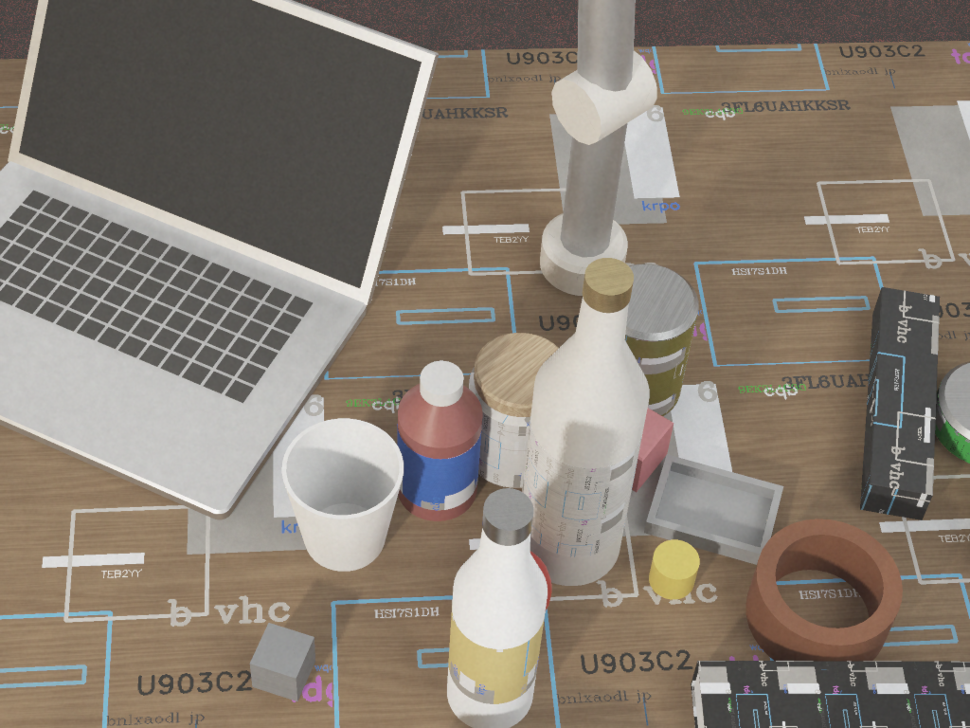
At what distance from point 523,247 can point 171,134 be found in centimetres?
30.2

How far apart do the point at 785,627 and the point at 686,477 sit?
16.7 centimetres

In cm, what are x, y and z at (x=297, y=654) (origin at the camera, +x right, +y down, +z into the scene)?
(-12.7, 19.7, 124.9)

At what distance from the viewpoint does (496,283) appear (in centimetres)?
150.3

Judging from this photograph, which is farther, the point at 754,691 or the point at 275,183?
the point at 275,183

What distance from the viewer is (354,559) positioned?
131.5 cm

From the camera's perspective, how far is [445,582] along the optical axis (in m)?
1.328

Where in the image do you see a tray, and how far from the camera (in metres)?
(713, 509), 1.374 metres

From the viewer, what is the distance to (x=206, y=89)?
1.466m

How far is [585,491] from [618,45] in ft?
1.055

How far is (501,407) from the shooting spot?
130.4 cm

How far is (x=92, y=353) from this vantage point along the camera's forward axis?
1.426m

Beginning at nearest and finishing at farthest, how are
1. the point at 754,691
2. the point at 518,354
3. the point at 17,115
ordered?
the point at 754,691 → the point at 518,354 → the point at 17,115

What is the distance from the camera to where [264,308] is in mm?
1459

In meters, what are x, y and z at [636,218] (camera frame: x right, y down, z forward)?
(0.128, -0.123, 1.554)

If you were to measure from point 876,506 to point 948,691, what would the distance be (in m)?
0.171

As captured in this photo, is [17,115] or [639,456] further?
[17,115]

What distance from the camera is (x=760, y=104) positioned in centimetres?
164.5
